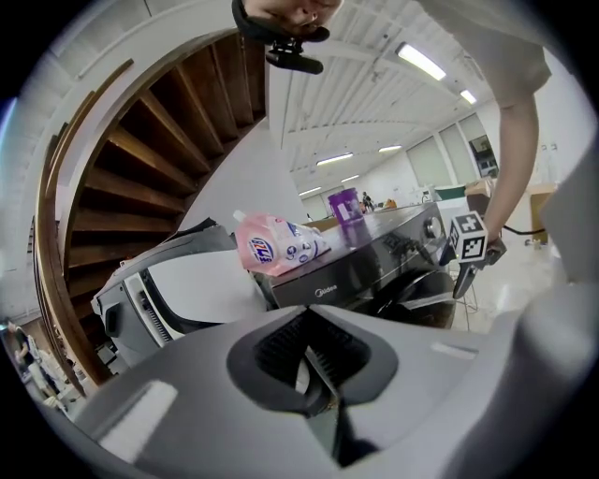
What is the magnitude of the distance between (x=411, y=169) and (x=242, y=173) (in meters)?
6.01

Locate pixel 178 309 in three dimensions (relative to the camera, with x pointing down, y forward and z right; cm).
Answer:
(21.0, 31.3, -36.3)

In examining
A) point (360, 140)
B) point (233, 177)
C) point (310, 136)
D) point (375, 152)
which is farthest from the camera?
point (375, 152)

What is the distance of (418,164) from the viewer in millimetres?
4125

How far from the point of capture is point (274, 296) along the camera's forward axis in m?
0.27

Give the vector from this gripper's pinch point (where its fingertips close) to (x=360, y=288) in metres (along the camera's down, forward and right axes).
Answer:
(0.058, 0.178, 0.125)

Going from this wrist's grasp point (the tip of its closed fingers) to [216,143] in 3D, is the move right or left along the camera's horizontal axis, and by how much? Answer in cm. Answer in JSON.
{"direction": "left", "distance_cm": 88.2}

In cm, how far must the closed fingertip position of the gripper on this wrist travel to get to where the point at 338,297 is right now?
19.9

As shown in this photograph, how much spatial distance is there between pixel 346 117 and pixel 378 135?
5.490 feet

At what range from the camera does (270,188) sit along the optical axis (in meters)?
1.66

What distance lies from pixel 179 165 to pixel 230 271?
133.5 centimetres

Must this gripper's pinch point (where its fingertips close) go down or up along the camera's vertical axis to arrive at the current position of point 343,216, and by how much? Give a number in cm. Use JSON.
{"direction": "up", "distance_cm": 16.6}

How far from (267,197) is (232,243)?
1.20 meters

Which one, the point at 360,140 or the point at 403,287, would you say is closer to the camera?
the point at 403,287

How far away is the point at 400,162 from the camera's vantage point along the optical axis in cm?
447.7

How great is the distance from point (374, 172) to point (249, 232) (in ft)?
21.35

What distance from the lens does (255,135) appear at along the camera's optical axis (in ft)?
4.97

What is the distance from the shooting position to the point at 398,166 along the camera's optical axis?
4575mm

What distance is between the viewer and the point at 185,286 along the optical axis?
334mm

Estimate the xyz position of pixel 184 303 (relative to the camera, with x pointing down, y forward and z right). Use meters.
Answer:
(0.193, 0.325, -0.343)

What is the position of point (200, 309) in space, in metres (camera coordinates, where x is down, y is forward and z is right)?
(0.213, 0.346, -0.301)

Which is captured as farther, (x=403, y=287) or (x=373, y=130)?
(x=373, y=130)

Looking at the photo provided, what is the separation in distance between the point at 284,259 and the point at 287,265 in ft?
0.06

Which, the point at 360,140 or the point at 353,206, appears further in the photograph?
the point at 360,140

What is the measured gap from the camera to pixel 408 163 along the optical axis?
4.28 metres

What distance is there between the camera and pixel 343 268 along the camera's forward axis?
27.9 cm

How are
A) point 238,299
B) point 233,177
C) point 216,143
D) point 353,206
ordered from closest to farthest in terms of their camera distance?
point 238,299, point 353,206, point 216,143, point 233,177
